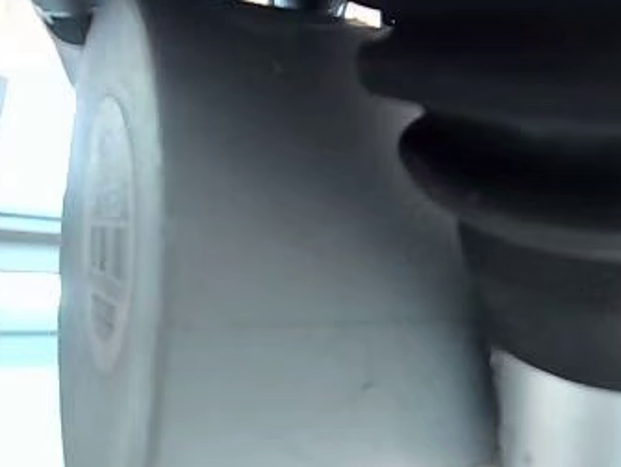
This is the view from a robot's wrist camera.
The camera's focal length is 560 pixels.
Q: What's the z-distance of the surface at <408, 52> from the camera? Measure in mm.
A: It's roughly 60 mm from the lens.
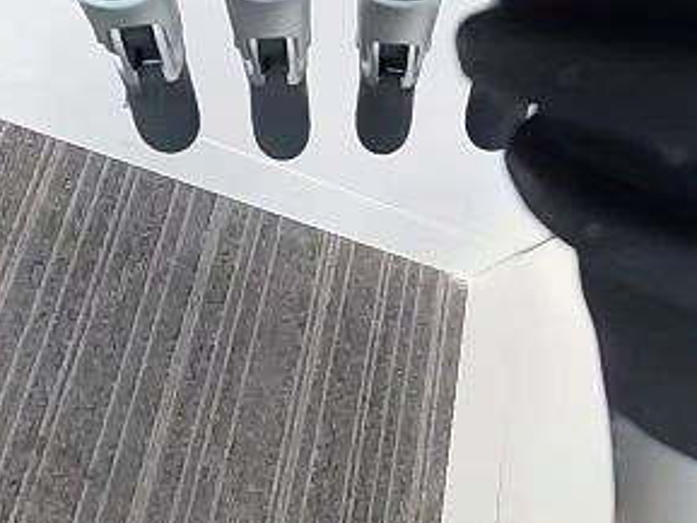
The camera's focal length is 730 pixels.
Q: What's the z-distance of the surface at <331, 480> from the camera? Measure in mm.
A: It's roughly 730 mm from the lens.
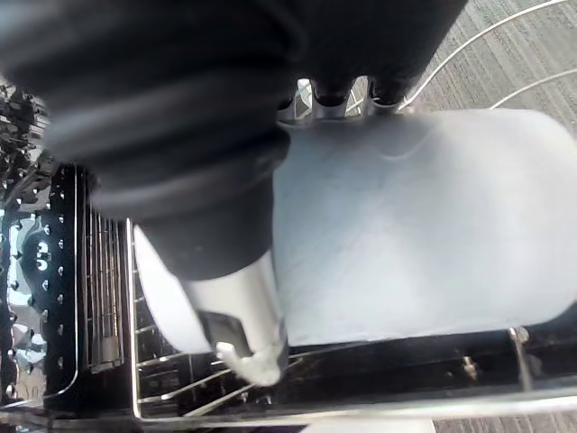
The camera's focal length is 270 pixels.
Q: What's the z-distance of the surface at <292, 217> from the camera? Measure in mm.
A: It's roughly 92 mm from the lens.
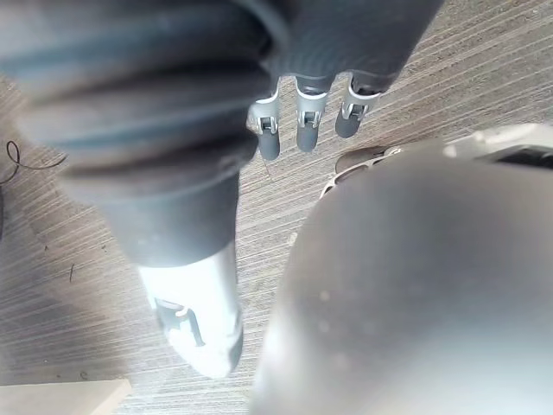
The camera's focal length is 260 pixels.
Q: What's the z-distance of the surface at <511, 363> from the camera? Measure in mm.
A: It's roughly 75 mm from the lens.
